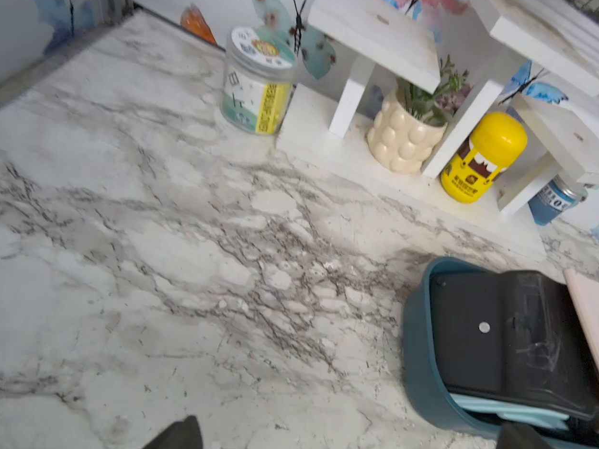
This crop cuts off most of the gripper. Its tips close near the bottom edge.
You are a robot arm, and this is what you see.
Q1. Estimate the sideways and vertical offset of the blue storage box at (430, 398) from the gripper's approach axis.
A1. right by 71 mm, then down by 136 mm

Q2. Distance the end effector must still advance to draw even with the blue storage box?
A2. 130 mm

